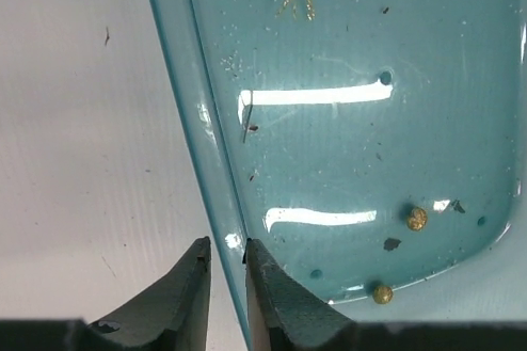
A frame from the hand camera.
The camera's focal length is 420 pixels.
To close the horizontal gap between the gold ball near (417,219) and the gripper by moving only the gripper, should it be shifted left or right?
Right
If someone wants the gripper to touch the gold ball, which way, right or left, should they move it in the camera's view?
Right
